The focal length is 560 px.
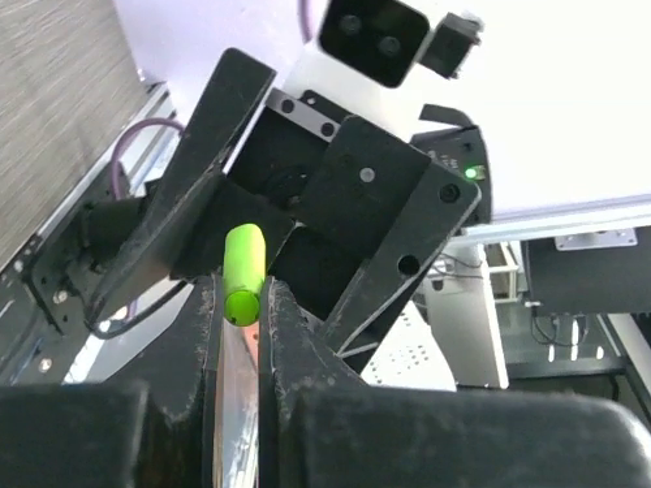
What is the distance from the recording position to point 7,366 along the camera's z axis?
374 mm

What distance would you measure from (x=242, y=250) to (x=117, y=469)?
119 millimetres

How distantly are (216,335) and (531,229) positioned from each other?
0.801 meters

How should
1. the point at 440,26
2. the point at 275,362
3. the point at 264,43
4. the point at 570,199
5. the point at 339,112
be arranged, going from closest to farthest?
1. the point at 275,362
2. the point at 440,26
3. the point at 339,112
4. the point at 264,43
5. the point at 570,199

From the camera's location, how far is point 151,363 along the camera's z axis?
0.281 ft

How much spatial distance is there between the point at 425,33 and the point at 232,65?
7.4 cm

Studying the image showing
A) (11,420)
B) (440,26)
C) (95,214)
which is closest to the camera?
(11,420)

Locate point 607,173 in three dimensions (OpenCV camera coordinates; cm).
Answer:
(36.8, -9.4, 79.9)

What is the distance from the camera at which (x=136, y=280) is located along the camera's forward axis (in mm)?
193

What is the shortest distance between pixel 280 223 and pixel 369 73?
73 millimetres

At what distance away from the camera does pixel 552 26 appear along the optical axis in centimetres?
68.1

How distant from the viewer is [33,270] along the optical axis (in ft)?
1.319

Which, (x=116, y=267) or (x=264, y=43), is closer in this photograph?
(x=116, y=267)

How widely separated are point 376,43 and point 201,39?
0.526 metres

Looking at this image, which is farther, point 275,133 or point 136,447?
point 275,133

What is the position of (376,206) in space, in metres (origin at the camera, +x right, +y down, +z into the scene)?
(0.020, -0.015, 0.233)

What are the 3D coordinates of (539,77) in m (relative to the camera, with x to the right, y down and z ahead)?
(0.256, -0.203, 0.719)

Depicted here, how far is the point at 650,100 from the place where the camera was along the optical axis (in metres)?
0.735

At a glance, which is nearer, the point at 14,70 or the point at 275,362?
the point at 275,362

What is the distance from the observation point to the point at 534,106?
2.431 feet

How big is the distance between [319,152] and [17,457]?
0.219 m

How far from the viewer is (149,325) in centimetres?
60.0

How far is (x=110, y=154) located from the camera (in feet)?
1.843
